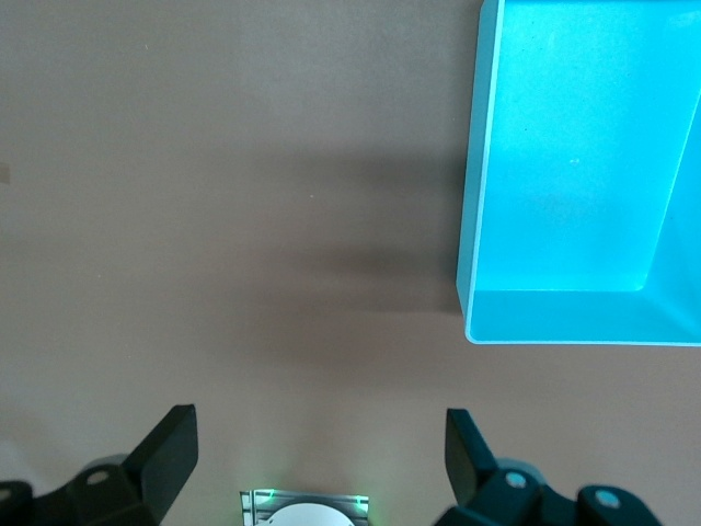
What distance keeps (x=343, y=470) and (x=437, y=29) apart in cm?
58.5

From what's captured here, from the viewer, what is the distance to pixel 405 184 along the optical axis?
0.463 m

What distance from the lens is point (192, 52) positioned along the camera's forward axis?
1.374 feet

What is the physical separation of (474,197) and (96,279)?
0.455 meters

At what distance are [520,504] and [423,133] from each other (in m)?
0.397

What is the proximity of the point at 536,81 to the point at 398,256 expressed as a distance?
0.752 ft

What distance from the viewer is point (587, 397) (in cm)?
56.3

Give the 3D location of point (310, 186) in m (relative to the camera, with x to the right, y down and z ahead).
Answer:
(-0.047, -0.086, 0.467)

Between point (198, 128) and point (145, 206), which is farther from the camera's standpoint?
point (145, 206)

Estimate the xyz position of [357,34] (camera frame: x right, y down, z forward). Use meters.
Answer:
(0.004, -0.223, 0.408)

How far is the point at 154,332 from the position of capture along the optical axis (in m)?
0.545

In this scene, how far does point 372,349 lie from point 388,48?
1.134 feet

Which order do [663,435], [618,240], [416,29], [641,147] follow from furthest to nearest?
[663,435], [618,240], [641,147], [416,29]

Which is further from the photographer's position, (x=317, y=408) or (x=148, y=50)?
(x=317, y=408)

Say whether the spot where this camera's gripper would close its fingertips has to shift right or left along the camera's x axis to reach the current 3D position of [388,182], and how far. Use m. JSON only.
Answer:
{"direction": "right", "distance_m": 0.049}

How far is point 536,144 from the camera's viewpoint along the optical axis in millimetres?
441

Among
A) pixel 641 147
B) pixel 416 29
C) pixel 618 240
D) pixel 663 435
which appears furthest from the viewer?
pixel 663 435

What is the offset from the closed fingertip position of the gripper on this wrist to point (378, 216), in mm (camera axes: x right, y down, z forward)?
(39, -114, 313)

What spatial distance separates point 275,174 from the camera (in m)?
0.463

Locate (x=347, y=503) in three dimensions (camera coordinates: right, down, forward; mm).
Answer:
(-9, 371, 654)

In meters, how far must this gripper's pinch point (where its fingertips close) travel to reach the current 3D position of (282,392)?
0.436

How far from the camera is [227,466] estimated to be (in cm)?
63.2

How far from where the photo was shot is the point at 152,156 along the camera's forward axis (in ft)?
1.508

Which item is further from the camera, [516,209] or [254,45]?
[516,209]

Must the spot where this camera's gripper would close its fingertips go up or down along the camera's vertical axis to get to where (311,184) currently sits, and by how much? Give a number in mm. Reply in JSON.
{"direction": "up", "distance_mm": 148}

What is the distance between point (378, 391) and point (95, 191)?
0.423 metres

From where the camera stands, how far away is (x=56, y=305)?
0.535 m
